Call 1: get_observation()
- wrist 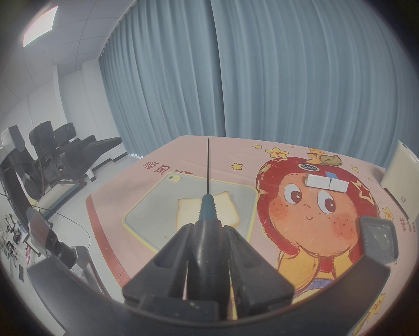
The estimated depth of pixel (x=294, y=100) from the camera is 607 mm.
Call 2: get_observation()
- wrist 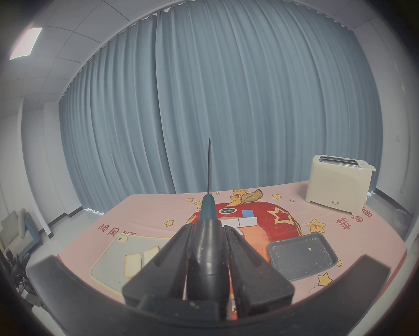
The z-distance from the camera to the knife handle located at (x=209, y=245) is 63 mm.
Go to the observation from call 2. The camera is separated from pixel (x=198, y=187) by 1109 mm.
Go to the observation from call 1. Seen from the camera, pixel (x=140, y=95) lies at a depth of 1293 mm.
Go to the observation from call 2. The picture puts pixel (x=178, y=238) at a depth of 67 mm.
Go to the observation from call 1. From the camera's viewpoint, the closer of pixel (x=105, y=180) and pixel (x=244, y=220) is pixel (x=244, y=220).
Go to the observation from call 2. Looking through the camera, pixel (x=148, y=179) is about 1186 mm away.
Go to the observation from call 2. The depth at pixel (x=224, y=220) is 326 mm.
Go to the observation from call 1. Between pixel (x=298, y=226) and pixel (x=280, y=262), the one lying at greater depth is pixel (x=298, y=226).
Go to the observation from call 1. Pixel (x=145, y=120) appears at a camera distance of 1561 mm.
